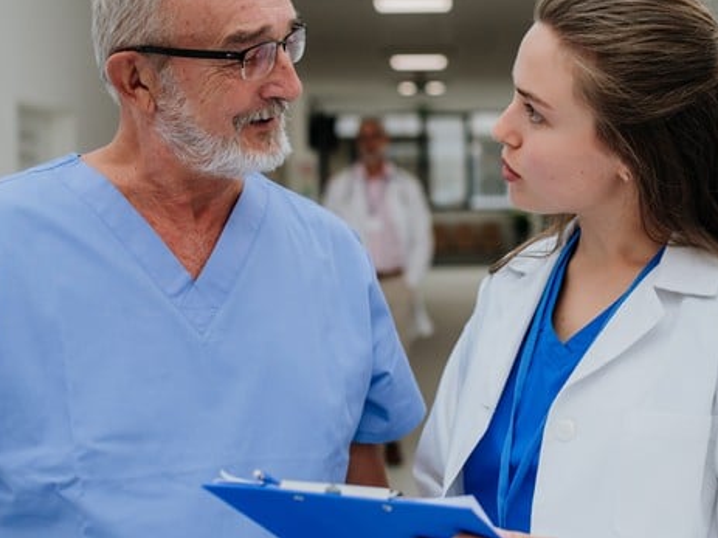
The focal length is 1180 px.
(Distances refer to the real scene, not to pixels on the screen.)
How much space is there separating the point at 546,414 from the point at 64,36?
18.0 feet

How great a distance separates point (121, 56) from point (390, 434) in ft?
1.83

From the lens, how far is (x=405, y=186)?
22.5 ft

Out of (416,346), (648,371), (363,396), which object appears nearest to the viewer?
(648,371)

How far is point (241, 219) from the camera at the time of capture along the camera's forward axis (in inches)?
56.6

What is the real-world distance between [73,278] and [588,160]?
22.7 inches

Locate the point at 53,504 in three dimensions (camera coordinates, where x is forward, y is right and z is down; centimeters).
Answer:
(127, -32, 25)

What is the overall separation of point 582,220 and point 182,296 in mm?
465

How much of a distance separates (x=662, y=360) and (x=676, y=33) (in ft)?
1.12

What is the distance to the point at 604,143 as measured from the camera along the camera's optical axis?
1237mm

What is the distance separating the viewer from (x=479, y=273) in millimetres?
18994

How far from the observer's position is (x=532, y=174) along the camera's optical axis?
1.27 metres

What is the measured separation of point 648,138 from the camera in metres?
1.23

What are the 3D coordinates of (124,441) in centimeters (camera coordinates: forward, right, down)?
(128, -25, 18)

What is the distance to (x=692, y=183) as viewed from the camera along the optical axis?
1255 mm

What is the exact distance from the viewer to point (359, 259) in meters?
1.51

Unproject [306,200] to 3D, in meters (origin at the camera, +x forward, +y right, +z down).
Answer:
(1.54, -0.07, -0.09)

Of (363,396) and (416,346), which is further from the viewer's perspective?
(416,346)

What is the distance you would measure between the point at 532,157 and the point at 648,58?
16cm

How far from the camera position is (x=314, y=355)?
1380 mm

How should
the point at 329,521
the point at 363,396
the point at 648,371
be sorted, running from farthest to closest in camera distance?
the point at 363,396
the point at 648,371
the point at 329,521

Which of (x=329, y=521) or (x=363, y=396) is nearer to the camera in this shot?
(x=329, y=521)

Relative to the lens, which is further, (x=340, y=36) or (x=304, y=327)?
(x=340, y=36)
